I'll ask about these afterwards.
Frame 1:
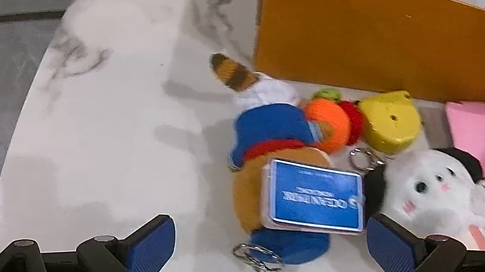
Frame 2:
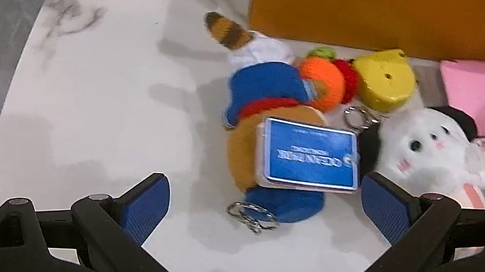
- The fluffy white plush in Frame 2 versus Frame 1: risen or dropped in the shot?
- risen
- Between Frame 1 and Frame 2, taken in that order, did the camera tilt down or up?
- down
